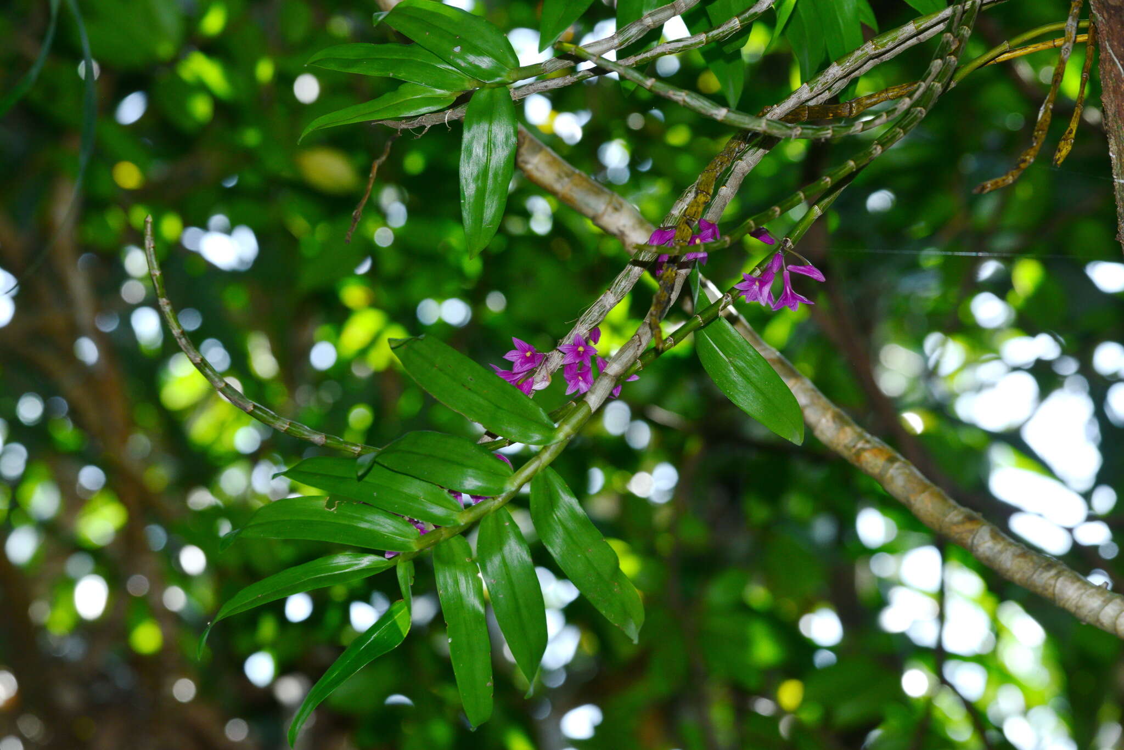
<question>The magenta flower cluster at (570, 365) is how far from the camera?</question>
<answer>~55.0 cm.</answer>
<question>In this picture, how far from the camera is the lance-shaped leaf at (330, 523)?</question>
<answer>~52.2 cm.</answer>
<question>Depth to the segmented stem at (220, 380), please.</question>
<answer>~51.3 cm.</answer>
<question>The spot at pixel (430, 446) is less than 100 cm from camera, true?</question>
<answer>Yes.</answer>
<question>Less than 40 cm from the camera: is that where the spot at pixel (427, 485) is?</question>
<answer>No.</answer>
